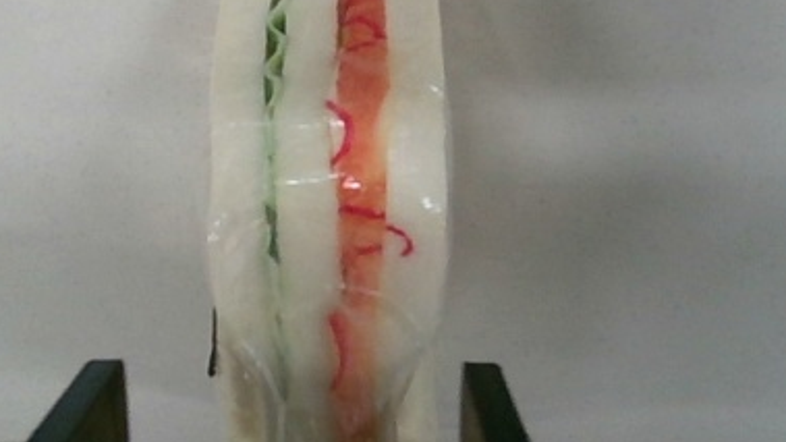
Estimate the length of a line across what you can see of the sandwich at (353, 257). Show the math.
Real size: about 4.6 cm
Opposite edges: (208, 257), (446, 257)
Size in pixels = 446 - 208 = 238 px
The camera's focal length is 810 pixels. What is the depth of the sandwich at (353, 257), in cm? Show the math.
Distance from the camera = focal length * real size / size in pixels = 810 * 4.6 / 238 = 15.7 cm
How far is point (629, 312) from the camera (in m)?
0.232
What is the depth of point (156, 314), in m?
0.242
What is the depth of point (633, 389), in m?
0.240
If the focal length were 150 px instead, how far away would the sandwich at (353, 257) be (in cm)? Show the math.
Distance from the camera = focal length * real size / size in pixels = 150 * 4.6 / 238 = 2.9 cm
